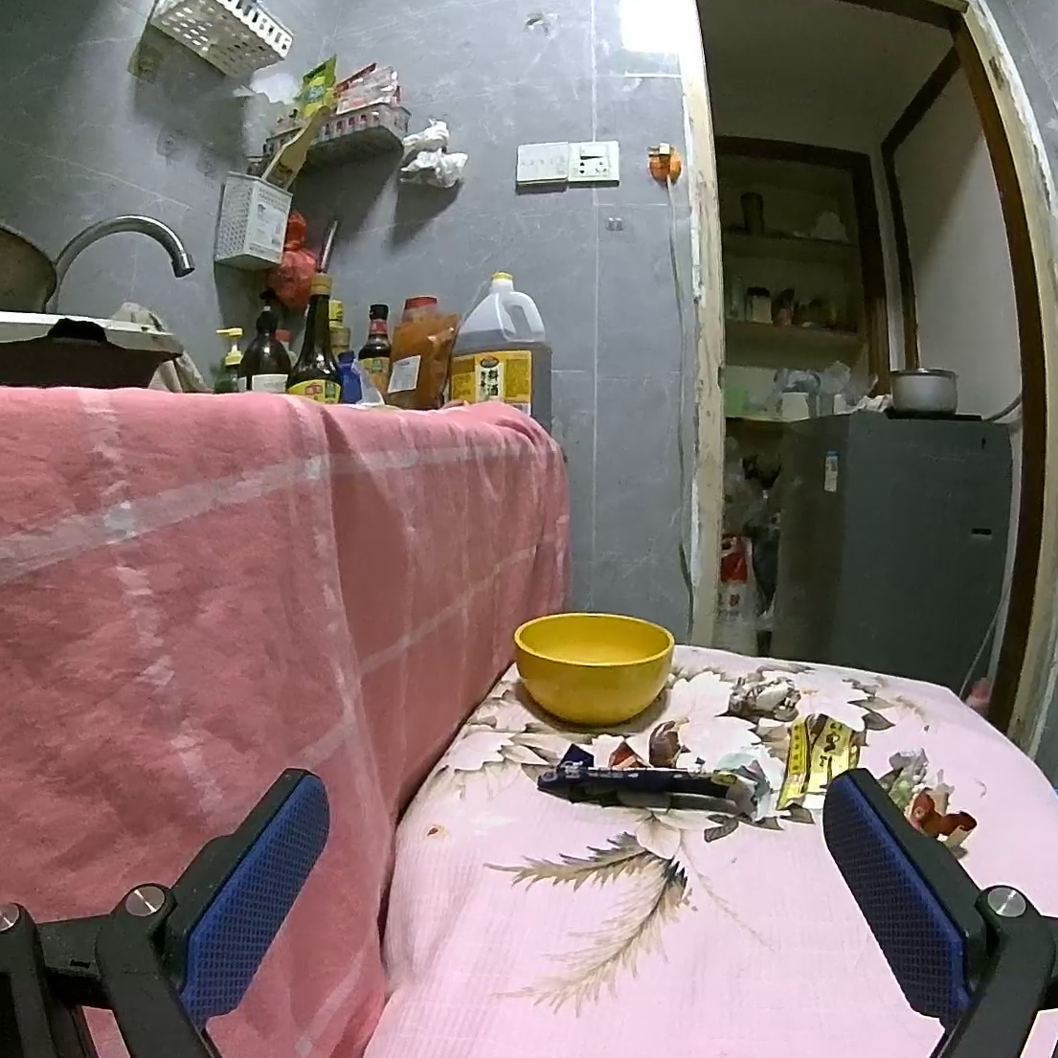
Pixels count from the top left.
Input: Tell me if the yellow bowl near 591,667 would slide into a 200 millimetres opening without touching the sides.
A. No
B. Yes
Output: B
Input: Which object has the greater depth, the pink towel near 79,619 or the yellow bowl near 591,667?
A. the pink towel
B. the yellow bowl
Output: B
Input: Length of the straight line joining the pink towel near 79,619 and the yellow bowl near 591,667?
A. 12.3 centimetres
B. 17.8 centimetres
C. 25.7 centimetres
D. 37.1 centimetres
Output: D
